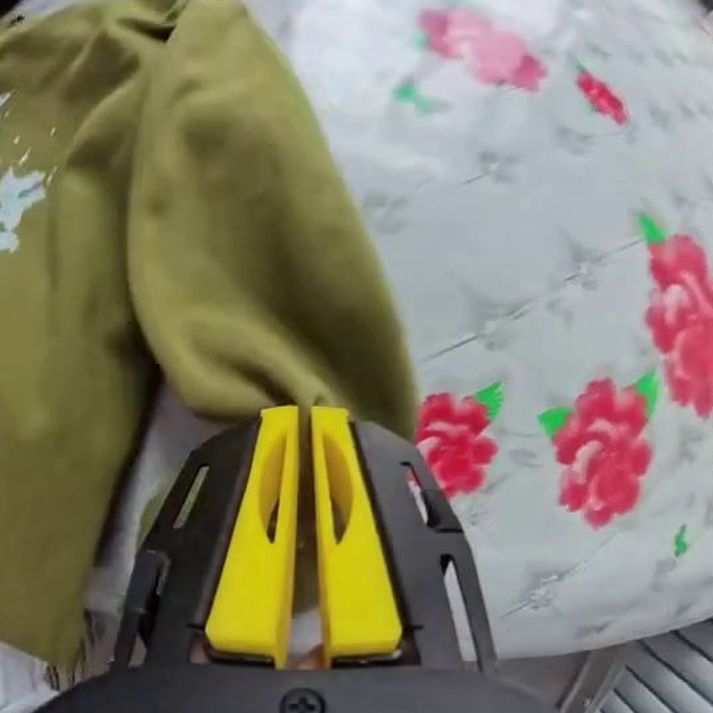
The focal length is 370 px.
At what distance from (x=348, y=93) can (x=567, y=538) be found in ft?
1.501

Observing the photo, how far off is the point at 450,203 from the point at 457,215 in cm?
1.2

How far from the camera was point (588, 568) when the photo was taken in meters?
0.303

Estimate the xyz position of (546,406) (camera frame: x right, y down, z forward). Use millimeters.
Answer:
(169, 39, 310)

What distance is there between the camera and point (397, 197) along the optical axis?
0.306 m

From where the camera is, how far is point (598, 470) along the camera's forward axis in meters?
0.315

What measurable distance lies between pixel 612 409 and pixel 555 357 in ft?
0.285

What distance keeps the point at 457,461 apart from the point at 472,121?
1.034ft

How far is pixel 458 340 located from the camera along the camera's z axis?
0.302 metres

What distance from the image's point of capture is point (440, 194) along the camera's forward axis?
312 millimetres

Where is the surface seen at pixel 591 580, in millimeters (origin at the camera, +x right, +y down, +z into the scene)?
(254, 213, 302)

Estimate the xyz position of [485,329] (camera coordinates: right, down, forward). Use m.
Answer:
(0.107, -0.024, 0.307)

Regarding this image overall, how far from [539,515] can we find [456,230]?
25.7 cm

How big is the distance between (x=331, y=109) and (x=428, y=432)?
294mm

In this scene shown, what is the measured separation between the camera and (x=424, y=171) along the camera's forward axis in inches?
12.30

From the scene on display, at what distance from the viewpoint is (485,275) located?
31.1 centimetres

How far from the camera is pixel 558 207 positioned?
1.087ft

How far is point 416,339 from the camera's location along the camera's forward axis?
11.69 inches
